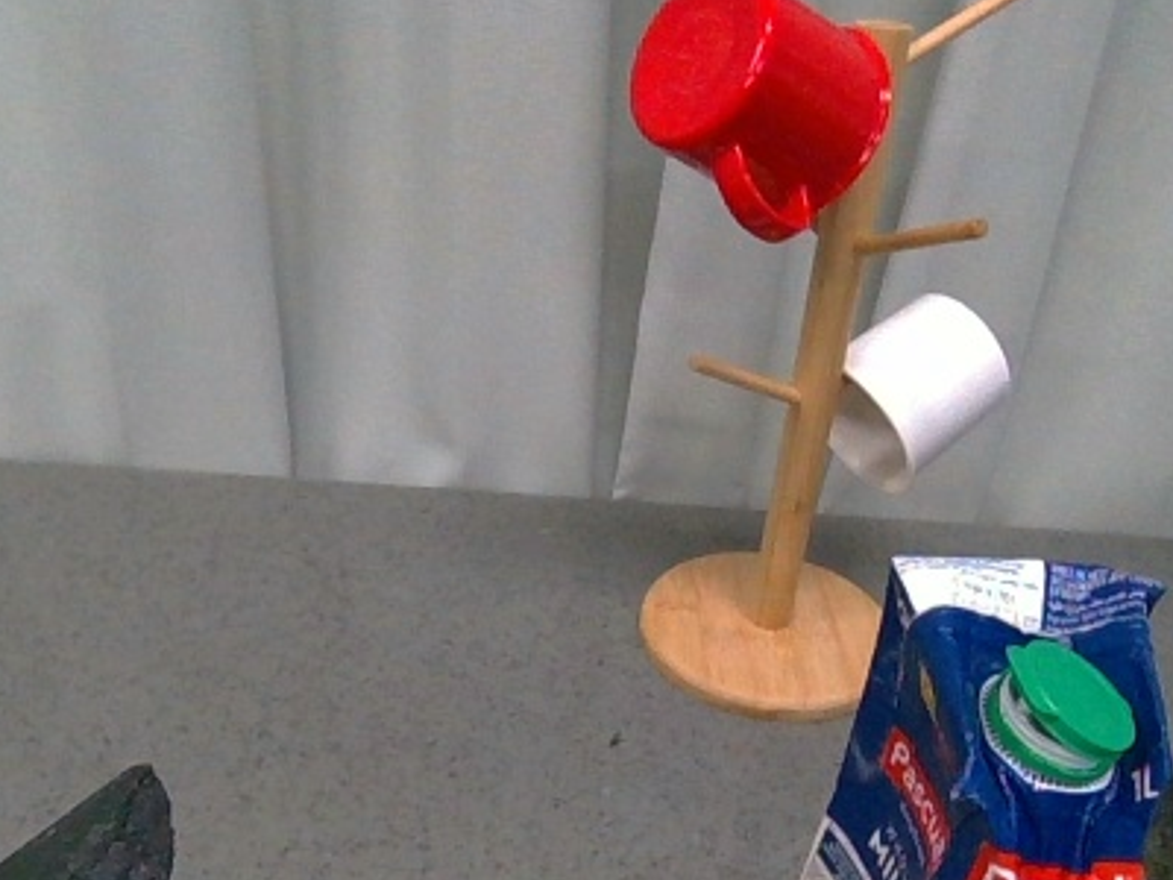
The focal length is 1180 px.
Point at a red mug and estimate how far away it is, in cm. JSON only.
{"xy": [755, 89], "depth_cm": 39.2}
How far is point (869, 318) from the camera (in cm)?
63.3
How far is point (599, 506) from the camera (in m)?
0.71
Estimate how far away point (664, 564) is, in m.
0.66
